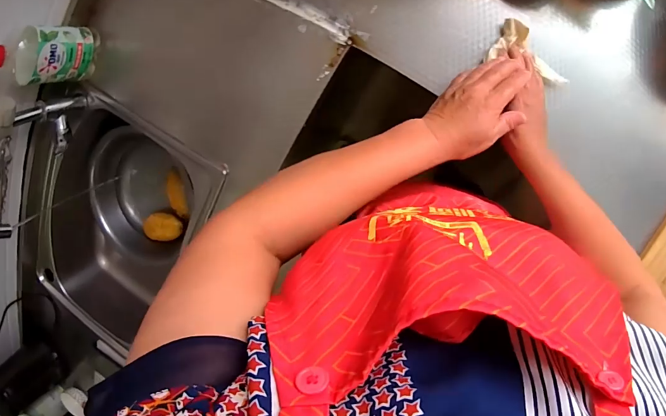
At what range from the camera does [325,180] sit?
34.8 centimetres

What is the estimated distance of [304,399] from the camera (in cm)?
16.8

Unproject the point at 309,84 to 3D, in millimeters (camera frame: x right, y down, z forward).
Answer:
(-36, -181, 550)

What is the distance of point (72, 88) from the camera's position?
635 millimetres

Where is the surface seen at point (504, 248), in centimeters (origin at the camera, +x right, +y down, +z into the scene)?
(11.9, 2.8, 25.2)

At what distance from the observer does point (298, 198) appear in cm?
33.5

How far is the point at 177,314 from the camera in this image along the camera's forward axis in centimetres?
23.0

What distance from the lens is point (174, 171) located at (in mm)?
796

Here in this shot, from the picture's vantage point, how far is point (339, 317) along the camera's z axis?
216 millimetres

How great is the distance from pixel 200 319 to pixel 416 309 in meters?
0.142

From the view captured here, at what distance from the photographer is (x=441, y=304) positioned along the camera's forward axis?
151 millimetres

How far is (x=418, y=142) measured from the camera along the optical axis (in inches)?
15.54

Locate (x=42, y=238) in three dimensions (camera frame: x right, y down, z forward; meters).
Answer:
(-0.741, 0.068, 0.787)
